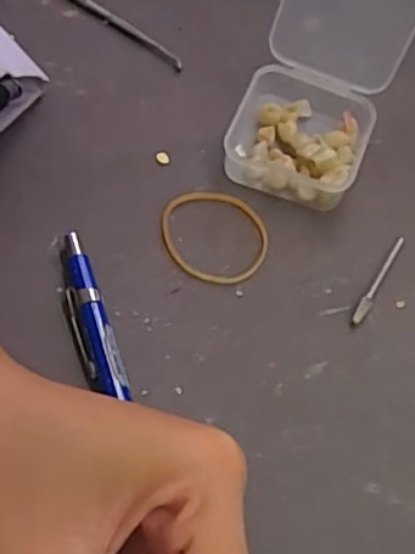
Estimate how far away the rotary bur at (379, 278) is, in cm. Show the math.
Edges: (402, 237), (352, 327)
Real size ≈ 4.1 cm
Apparent size = sqrt((402 - 352)^2 + (327 - 237)^2) = 103 px
Focal length ≈ 690 px
Distance from the camera = focal length * real size / apparent size = 690 * 4.1 / 103 = 27.5 cm
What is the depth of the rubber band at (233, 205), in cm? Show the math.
Edges: (160, 239), (268, 239)
Real size ≈ 4.3 cm
Apparent size = 268 - 160 = 108 px
Distance from the camera = focal length * real size / apparent size = 690 * 4.3 / 108 = 27.5 cm
